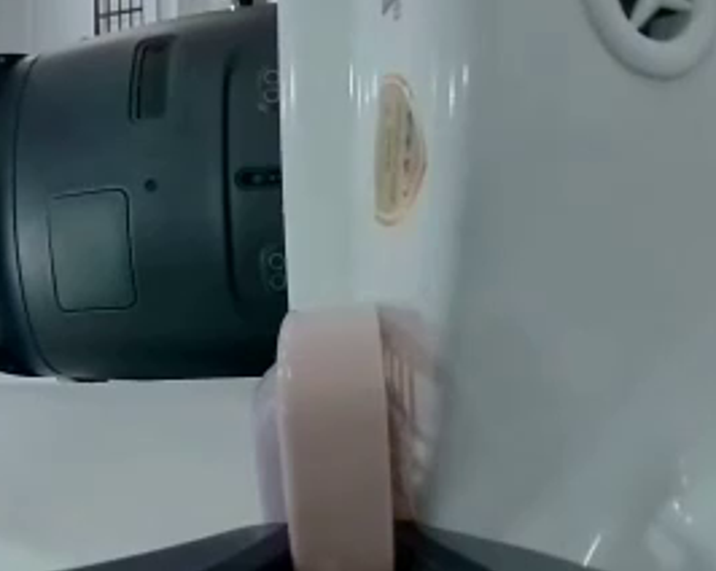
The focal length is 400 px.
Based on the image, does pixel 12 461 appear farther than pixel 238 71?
No

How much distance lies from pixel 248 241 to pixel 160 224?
0.119m

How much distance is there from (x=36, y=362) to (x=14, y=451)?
24.6 centimetres

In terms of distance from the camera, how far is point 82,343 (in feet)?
1.674

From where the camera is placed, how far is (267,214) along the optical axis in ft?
1.656

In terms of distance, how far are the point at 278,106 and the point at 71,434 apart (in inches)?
18.12

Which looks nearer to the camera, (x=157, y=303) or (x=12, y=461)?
(x=12, y=461)

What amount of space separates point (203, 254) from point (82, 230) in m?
0.176

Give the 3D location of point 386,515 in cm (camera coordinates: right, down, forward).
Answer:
(0.6, 5.1, 8.2)

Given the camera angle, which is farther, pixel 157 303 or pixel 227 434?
pixel 157 303

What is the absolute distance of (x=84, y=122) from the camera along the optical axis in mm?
477

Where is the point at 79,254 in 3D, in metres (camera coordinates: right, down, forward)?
(-0.375, -0.049, 0.487)

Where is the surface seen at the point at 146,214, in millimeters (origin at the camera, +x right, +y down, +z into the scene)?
(-272, -96, 490)

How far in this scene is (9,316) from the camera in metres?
0.487

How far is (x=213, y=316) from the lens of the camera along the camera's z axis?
1.698ft

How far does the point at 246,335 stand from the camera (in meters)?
0.529

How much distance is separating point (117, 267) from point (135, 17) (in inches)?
233.26

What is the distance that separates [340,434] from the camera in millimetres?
85

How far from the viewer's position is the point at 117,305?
19.75 inches

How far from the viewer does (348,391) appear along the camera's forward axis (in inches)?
3.44

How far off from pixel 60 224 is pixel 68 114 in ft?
0.507
